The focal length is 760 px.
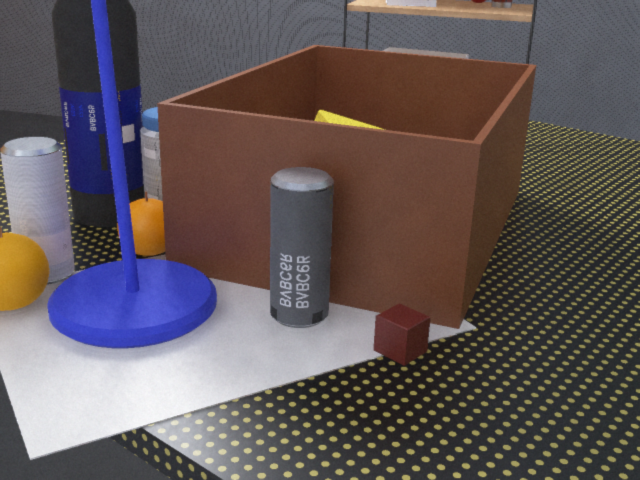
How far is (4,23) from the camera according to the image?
168.32 inches

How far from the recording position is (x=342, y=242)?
0.685 m

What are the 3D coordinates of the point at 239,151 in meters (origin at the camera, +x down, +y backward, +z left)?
(-0.081, -0.689, 0.073)

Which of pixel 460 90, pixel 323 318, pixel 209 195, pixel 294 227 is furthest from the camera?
pixel 460 90

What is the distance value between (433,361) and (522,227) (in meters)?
0.338

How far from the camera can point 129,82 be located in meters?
0.826

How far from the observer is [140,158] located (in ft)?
2.855

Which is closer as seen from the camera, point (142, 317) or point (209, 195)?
point (142, 317)

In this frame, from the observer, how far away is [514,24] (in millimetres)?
3546

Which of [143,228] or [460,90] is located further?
[460,90]

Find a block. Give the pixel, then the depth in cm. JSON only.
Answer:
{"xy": [401, 334], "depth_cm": 60.8}

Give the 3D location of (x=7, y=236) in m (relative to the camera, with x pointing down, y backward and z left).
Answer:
(-0.003, -0.666, 0.275)

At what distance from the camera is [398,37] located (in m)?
3.712

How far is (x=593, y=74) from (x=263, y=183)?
10.558 ft

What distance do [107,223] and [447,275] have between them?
0.415 meters

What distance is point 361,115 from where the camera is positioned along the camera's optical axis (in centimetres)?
105.2

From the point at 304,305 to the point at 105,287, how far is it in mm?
185

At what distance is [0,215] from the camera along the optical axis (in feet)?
2.927
